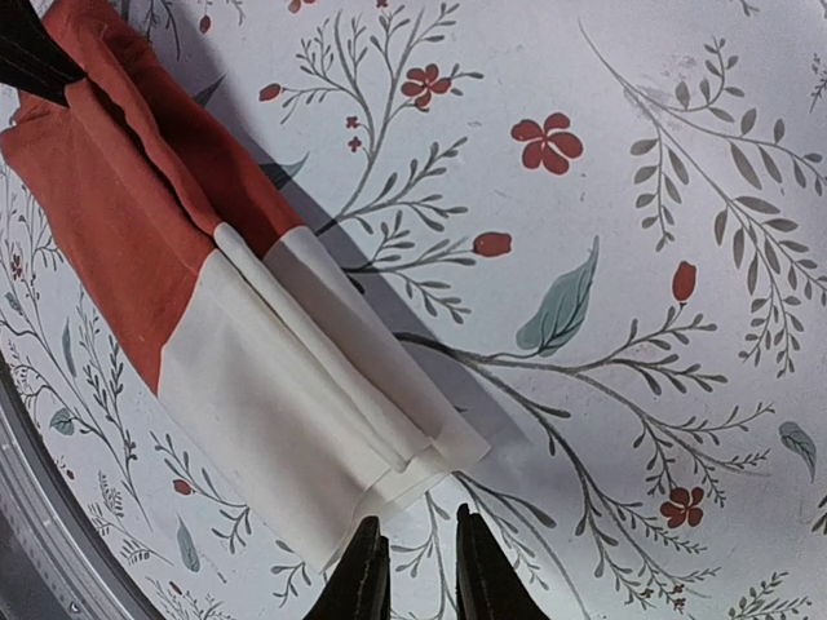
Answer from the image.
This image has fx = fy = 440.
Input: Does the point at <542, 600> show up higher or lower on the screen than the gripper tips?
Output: Lower
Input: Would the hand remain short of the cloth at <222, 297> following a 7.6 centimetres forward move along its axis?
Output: No
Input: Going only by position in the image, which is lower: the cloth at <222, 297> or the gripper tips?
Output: The gripper tips
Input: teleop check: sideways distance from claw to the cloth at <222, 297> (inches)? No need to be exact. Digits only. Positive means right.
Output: -2
